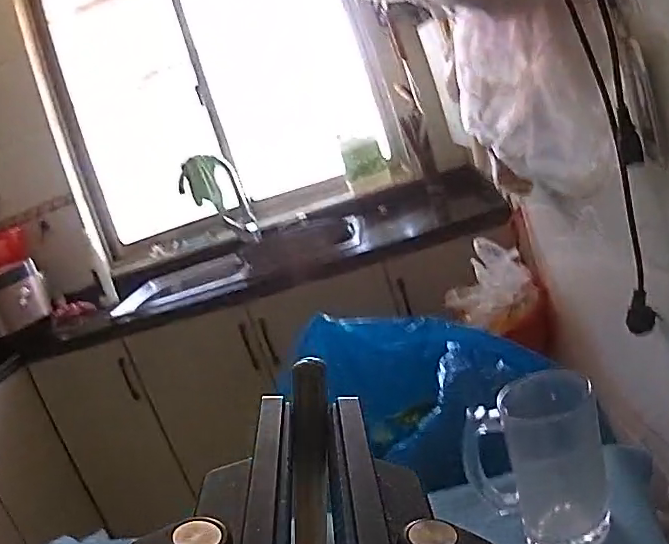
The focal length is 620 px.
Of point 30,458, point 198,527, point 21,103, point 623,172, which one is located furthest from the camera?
point 21,103

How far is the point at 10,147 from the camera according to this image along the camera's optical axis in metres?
2.06

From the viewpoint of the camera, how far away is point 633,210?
638 mm

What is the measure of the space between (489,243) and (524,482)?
833mm

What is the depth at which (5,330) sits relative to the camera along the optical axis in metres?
1.59

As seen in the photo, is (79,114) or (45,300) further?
(79,114)

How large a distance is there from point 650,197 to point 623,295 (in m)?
0.22

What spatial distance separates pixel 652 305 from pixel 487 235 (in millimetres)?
827

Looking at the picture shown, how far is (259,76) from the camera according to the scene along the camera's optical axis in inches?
80.61

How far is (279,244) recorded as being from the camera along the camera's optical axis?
68.19 inches

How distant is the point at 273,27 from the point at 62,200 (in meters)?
0.99

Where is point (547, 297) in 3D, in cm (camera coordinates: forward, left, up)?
(128.0, -46.3, -5.7)

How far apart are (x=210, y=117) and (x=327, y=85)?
425mm

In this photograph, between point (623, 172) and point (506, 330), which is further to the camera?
point (506, 330)

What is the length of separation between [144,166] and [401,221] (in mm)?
1037

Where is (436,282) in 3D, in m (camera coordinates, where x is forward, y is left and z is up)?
(1.524, -0.255, -0.027)

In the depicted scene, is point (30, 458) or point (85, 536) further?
point (85, 536)

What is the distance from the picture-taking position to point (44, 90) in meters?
2.02

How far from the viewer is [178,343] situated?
160.8 centimetres

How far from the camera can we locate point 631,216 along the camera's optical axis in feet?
2.01

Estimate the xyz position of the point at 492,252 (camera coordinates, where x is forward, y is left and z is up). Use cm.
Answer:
(125.5, -33.0, 3.9)

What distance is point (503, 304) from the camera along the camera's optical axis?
1250mm

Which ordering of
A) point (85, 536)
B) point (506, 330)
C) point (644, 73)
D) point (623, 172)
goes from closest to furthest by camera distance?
point (644, 73) < point (623, 172) < point (506, 330) < point (85, 536)
